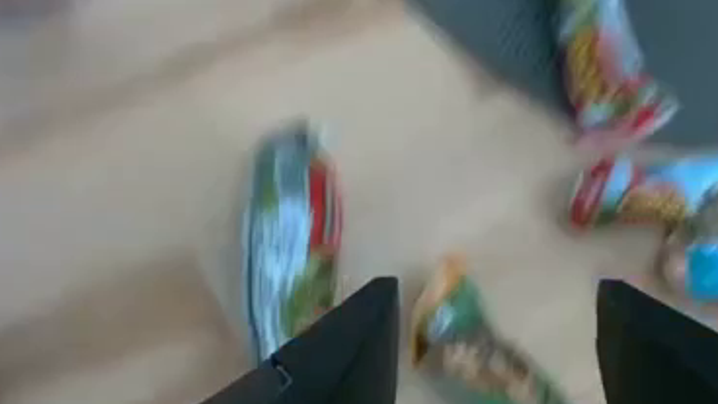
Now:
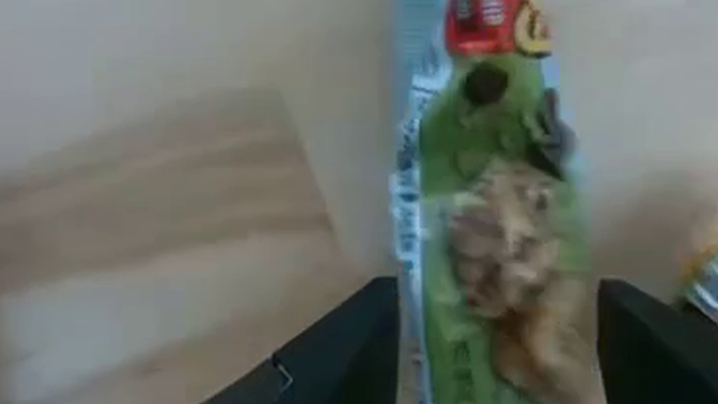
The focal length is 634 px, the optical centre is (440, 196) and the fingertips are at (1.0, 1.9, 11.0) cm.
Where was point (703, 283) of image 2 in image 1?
[430, 328]
